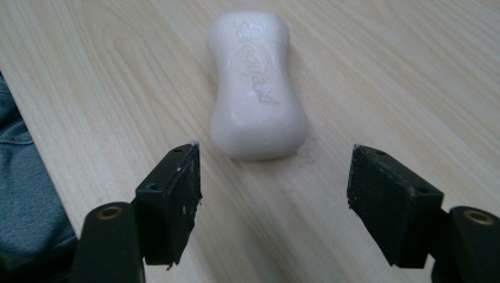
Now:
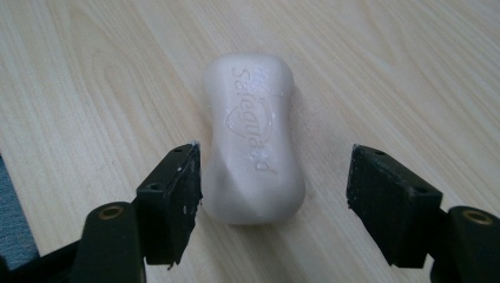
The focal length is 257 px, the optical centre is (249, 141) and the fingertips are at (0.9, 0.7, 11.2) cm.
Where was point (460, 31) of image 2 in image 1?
out of view
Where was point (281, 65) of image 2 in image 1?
[277, 18]
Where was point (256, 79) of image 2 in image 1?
[255, 28]
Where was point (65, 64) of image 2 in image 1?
[78, 38]
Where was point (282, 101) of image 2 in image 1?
[280, 47]
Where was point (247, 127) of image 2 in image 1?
[250, 67]
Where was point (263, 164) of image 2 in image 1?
[266, 97]
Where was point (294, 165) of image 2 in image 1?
[294, 100]
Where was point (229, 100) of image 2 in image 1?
[231, 46]
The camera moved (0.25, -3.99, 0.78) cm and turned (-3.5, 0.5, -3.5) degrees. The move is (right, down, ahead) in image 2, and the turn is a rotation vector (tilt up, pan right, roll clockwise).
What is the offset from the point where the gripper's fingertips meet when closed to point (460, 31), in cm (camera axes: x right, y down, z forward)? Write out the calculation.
Match in image 1: out of view, so can't triangulate
Estimated depth ≈ 19.1 cm
Right of the camera ≈ 15.8 cm
Down from the camera ≈ -8.3 cm
From the fingertips = (right, down, depth) − fingertips = (15.8, -8.3, 19.1) − (0.9, 0.7, 11.2) = (14.9, -9.0, 7.9) cm
Between the fingers? no
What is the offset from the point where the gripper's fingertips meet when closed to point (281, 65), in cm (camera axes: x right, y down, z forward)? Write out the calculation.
Match in image 1: (277, 18)
Lens distortion: small
Corrected for the turn = (277, 18) rotated by (3.5, -0.5, 3.5) degrees = (284, 0)
Shift in y = 0 − 65 = -65 px
Pixels from centre = 0 − 141 = -141 px
Depth = (focal length × move down − pixels from centre × move ahead) ÷ shift = (257 × (-3.99) − (-141) × 0.78) ÷ (-65) = (-1025.43 − (-109.98)) ÷ (-65) = -915.45 ÷ (-65) = 14.1 cm
Right of the camera = (x − centre x) × depth ÷ focal length = (281 − 249) × 14.1 ÷ 257 = 1.8 cm
Down from the camera = (y − centre y) × depth ÷ focal length = (65 − 141) × 14.1 ÷ 257 = -4.2 cm
From the fingertips = (right, down, depth) − fingertips = (1.8, -4.2, 14.1) − (0.9, 0.7, 11.2) = (0.9, -4.9, 2.9) cm
Between the fingers? no
